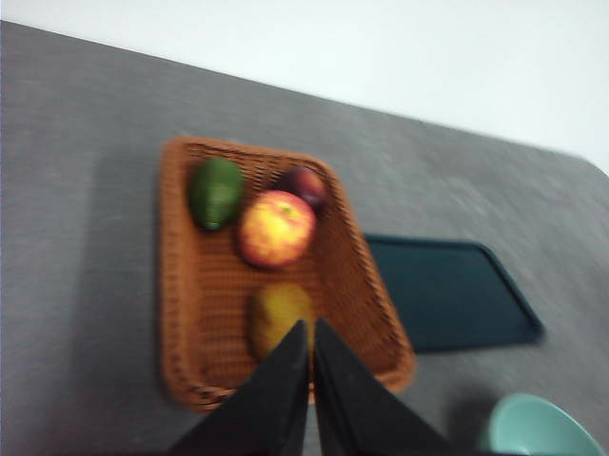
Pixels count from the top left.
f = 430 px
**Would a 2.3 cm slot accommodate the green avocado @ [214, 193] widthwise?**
No.

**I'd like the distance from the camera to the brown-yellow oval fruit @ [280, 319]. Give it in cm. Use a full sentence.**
The depth of the brown-yellow oval fruit @ [280, 319] is 34.0 cm.

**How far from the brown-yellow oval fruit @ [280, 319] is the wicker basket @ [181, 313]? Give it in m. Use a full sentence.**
The vector from the wicker basket @ [181, 313] to the brown-yellow oval fruit @ [280, 319] has a length of 0.076 m.

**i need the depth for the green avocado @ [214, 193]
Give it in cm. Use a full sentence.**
The range from the camera to the green avocado @ [214, 193] is 41.0 cm.

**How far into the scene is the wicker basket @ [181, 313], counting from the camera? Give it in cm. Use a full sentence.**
The estimated depth of the wicker basket @ [181, 313] from the camera is 30.7 cm.

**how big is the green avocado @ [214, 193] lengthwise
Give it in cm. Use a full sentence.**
From one end to the other, the green avocado @ [214, 193] is roughly 7.5 cm.

